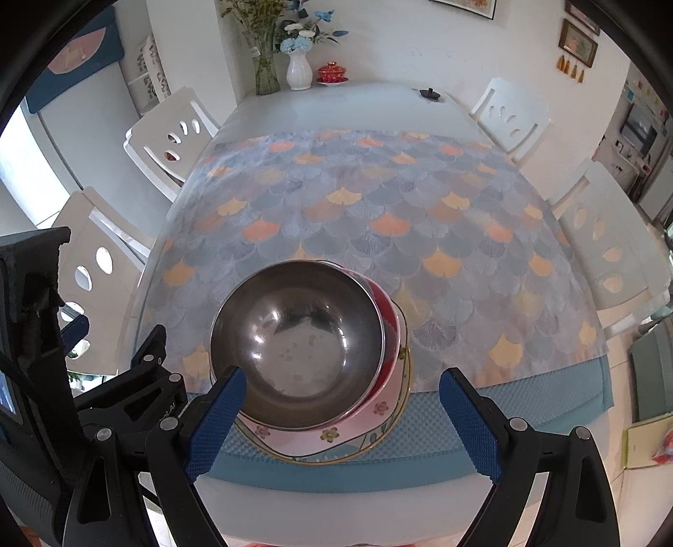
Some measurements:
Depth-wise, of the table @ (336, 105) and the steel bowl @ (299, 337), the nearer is the steel bowl.
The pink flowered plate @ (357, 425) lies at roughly 8 inches from the camera.
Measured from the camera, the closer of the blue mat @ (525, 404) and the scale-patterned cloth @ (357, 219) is the blue mat.
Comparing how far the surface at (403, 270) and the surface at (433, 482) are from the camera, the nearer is the surface at (433, 482).
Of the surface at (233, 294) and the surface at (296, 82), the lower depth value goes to the surface at (233, 294).
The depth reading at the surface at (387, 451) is 9 inches.
